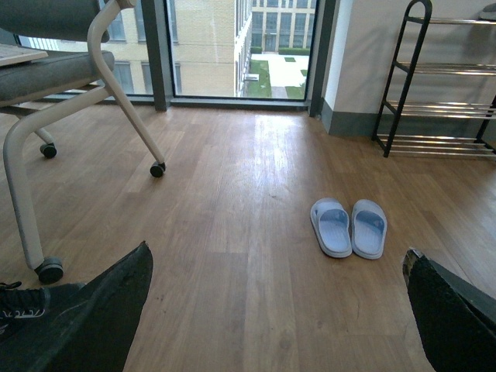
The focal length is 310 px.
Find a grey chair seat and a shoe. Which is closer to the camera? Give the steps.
Grey chair seat: pixel (54, 74), depth ≈ 67.4 cm
Shoe: pixel (21, 305), depth ≈ 58.5 cm
Depths: 58.5 < 67.4
Closer to the camera: shoe
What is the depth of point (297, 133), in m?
1.477
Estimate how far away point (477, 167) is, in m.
1.231
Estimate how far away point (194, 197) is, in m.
0.992
